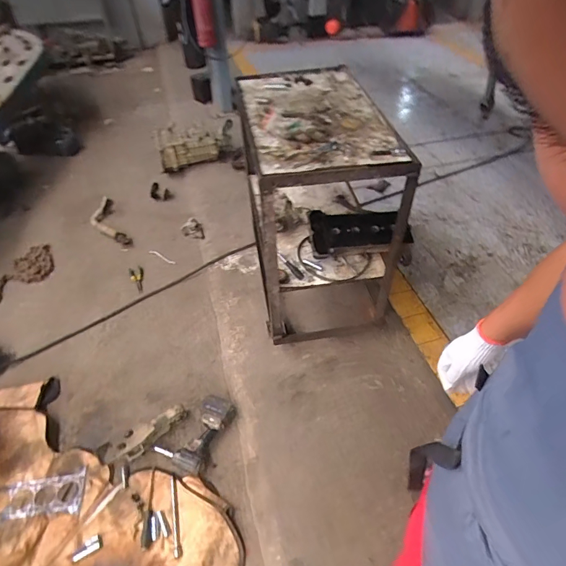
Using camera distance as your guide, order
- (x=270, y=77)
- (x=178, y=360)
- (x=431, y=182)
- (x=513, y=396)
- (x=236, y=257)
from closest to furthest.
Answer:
(x=513, y=396), (x=270, y=77), (x=178, y=360), (x=236, y=257), (x=431, y=182)

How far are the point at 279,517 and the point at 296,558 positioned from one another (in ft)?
0.424

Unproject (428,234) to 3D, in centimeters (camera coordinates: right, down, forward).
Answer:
(79.3, -26.4, 217.2)

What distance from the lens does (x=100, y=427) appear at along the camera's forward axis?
58.97 inches

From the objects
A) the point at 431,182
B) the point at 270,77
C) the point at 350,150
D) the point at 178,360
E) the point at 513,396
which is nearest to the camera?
the point at 513,396

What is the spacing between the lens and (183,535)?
1263 mm

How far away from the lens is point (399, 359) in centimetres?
164.6

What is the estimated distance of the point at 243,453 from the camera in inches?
56.69

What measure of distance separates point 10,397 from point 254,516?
1.109 m

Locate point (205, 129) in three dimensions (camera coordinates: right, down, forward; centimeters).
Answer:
(-50.3, -100.0, 260.5)

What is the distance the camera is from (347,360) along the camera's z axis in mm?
1662

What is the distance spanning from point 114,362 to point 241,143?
5.436 ft

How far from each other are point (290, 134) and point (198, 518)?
125.4 centimetres

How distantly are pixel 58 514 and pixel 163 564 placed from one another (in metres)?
0.403

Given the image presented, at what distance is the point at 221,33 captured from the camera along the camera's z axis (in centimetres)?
236.1

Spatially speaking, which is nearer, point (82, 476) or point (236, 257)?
point (82, 476)

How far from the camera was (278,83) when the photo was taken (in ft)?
4.765

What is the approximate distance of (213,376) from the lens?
66.21 inches

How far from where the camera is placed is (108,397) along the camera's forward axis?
5.125ft

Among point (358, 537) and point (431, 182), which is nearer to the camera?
point (358, 537)

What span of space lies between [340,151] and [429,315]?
96.2 centimetres

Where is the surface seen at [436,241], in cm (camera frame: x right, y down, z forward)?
(82.3, -22.4, 214.3)

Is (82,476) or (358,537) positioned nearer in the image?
(358,537)
